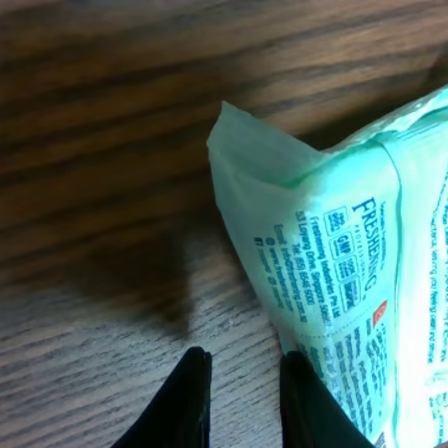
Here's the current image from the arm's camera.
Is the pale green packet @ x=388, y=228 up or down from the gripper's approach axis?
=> up
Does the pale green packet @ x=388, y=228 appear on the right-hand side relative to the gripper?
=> yes
